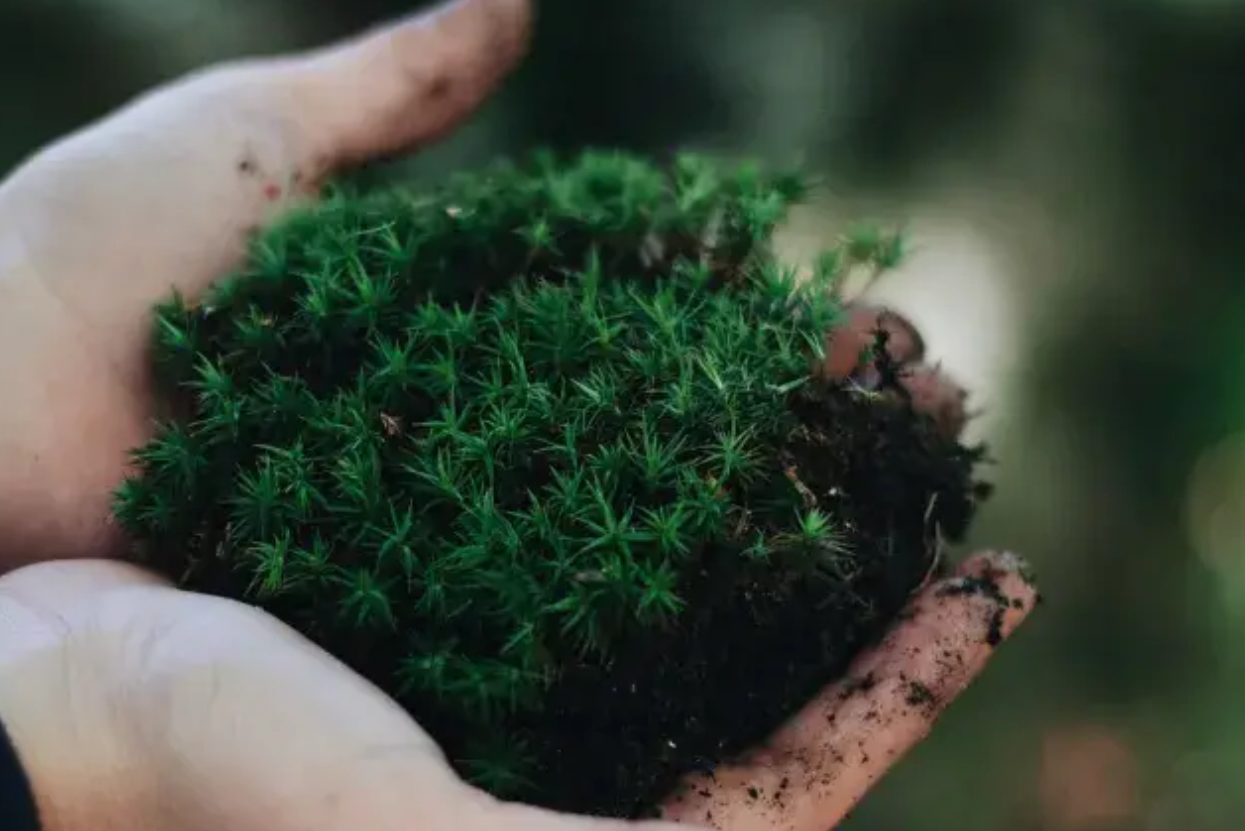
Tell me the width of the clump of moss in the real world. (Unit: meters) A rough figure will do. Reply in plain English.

Close to 0.13 m.

